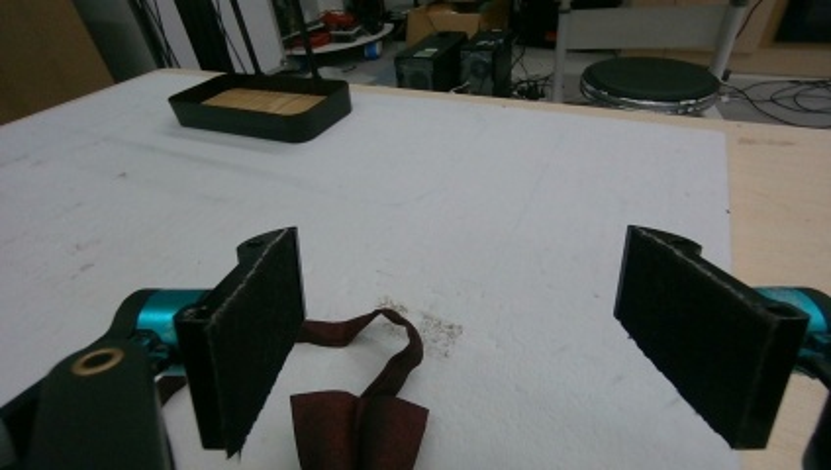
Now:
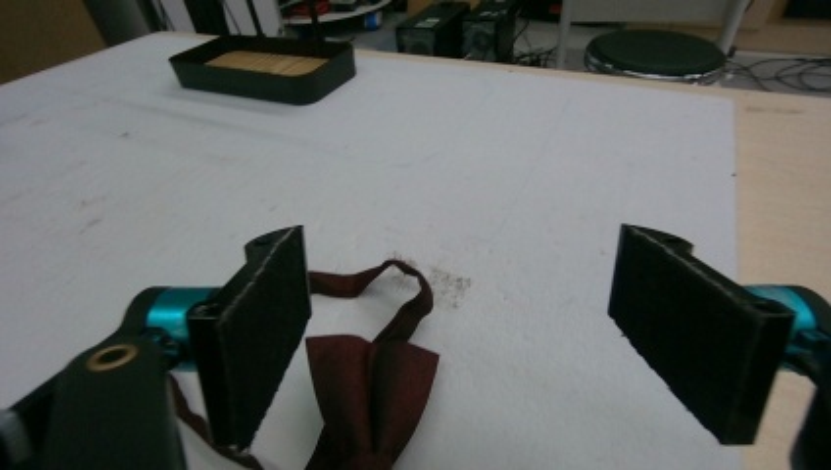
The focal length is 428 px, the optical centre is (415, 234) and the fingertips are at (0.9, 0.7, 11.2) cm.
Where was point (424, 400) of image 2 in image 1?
[412, 461]
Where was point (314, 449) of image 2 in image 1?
out of view
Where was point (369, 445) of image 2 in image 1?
out of view
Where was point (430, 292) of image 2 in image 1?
[419, 343]
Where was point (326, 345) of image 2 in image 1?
[311, 402]
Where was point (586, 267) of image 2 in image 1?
[580, 311]
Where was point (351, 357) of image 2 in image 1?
[337, 415]
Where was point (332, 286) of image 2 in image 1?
[321, 335]
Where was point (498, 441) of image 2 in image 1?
out of view
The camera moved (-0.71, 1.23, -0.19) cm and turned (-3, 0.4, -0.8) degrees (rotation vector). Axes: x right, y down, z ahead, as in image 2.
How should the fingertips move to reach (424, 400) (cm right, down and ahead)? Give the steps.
In image 1: (412, 461)
Lens distortion: small
Corrected for the turn = (412, 461) rotated by (3, -0.4, 0.8) degrees = (406, 433)
Disparity in y = 433 - 400 = 33 px
Pixels from centre = 433 - 234 = 199 px
Depth = (focal length * move down - pixels from centre * move ahead) / disparity = (428 * 1.23 - 199 * (-0.19)) / 33 = (526.44 - (-37.81)) / 33 = 564.25 / 33 = 17.1 cm
Right of the camera = (x - centre x) * depth / focal length = (424 - 415) * 17.1 / 428 = 0.4 cm
Down from the camera = (y - centre y) * depth / focal length = (400 - 234) * 17.1 / 428 = 6.6 cm
From the fingertips = (right, down, depth) - fingertips = (0.4, 6.6, 17.1) - (0.9, 0.7, 11.2) = (-0.5, 5.9, 5.9) cm
Between the fingers? no
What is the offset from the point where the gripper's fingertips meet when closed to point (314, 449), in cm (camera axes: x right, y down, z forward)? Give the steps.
In image 1: out of view, so can't triangulate
Depth by eye ≈ 16.3 cm
Right of the camera = (x - centre x) * depth / focal length = (314 - 415) * 16.3 / 428 = -3.8 cm
Down from the camera = (y - centre y) * depth / focal length = (449 - 234) * 16.3 / 428 = 8.2 cm
From the fingertips = (right, down, depth) - fingertips = (-3.8, 8.2, 16.3) - (0.9, 0.7, 11.2) = (-4.7, 7.5, 5.1) cm
Between the fingers? no
